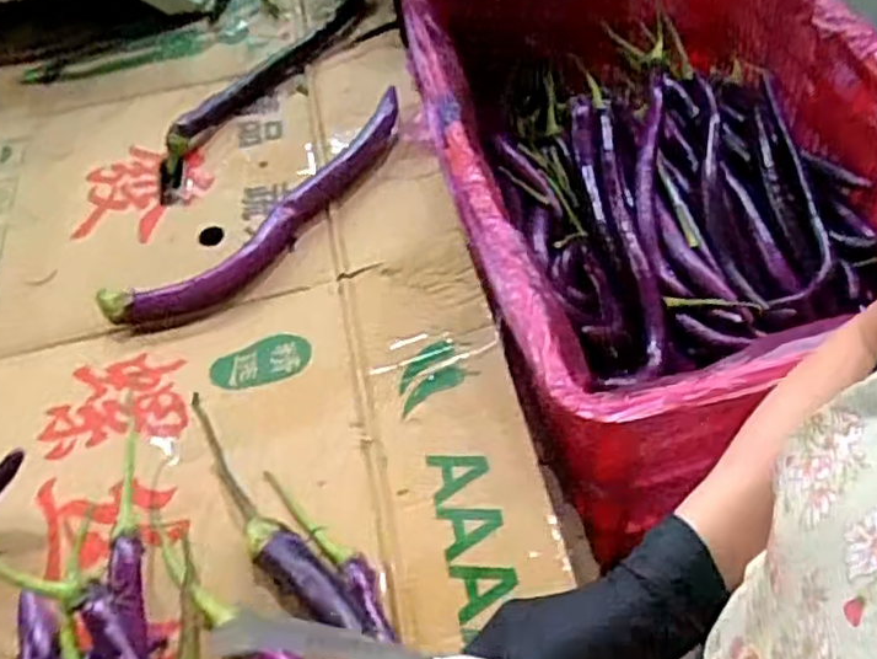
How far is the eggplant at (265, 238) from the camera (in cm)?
70.9
